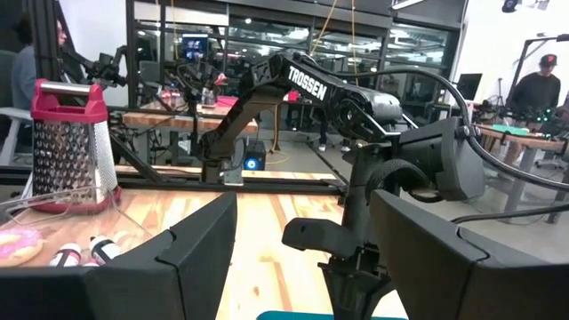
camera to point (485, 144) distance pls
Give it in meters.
3.434 meters.
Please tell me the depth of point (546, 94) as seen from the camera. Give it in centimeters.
327.5 centimeters.
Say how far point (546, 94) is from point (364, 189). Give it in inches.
167.0 inches.
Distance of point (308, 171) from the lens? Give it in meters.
3.436 meters.
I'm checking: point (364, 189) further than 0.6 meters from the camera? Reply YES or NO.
NO.
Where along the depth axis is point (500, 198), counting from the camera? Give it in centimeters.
311.3 centimeters.
